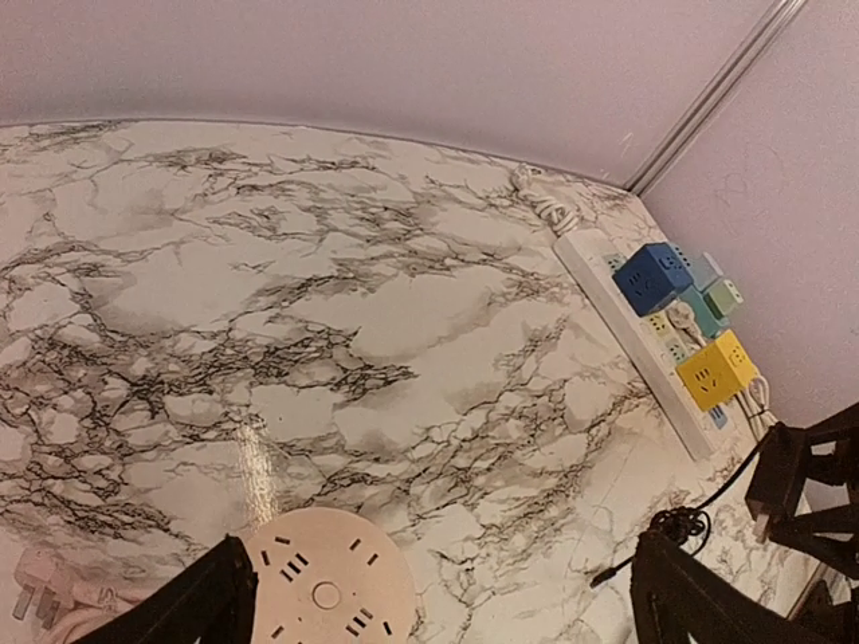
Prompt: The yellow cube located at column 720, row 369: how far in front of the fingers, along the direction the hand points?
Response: 28.7 centimeters along the approach axis.

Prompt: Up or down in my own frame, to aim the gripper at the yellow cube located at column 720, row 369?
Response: Go down.

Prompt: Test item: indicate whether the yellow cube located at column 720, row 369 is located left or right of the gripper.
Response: The answer is right.

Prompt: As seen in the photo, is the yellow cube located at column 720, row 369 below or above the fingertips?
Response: In the photo, the yellow cube located at column 720, row 369 is above the fingertips.

